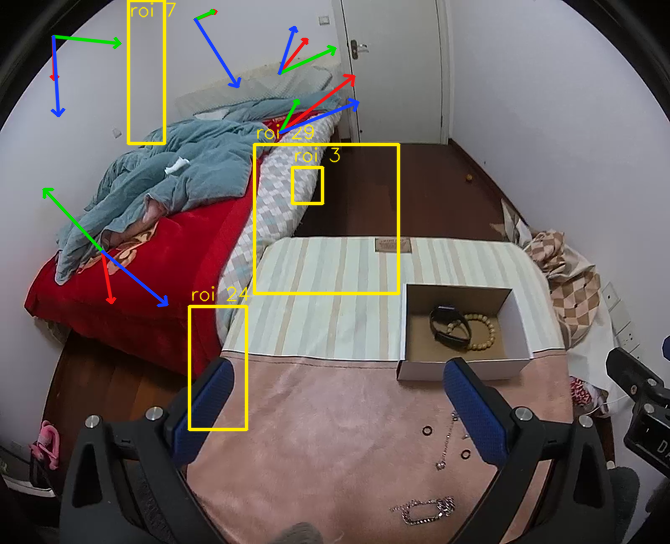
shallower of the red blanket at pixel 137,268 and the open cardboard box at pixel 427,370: open cardboard box
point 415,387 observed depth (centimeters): 32.6
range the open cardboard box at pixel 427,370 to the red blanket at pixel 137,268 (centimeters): 66.1
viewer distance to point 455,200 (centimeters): 141.1
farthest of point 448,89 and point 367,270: point 448,89
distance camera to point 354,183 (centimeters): 165.7
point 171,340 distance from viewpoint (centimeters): 50.3
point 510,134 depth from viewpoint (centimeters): 104.6
